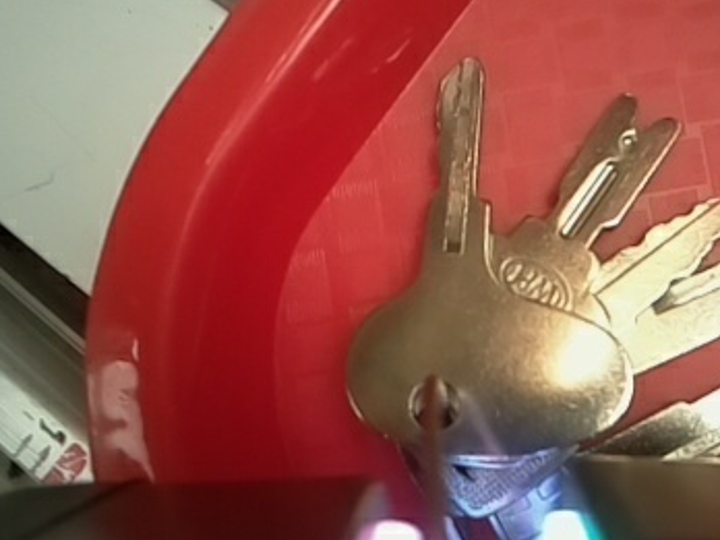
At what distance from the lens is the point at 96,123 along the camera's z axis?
0.353 feet

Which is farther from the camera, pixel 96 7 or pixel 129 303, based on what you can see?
pixel 96 7

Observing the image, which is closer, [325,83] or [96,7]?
[325,83]

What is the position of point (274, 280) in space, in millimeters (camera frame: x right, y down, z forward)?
(-12, 1, 93)

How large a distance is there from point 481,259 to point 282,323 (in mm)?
28

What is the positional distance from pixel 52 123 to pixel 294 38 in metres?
0.048

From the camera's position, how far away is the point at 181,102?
8.3cm

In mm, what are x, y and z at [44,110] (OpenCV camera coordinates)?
(-49, -25, 109)

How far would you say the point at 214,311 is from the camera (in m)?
0.087

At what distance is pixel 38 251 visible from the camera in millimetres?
107

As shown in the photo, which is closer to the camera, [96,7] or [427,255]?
[427,255]

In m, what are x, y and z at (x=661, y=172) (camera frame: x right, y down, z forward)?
(0.039, -0.013, 0.086)

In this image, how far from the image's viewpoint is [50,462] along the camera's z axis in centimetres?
9.8

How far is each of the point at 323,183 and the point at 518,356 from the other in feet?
0.113

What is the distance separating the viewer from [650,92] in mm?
87

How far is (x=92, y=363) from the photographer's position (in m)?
0.083

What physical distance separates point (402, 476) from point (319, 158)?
43 millimetres

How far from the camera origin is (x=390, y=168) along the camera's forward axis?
9.3 centimetres

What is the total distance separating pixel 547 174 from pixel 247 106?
0.128 ft

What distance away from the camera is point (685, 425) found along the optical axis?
83 mm
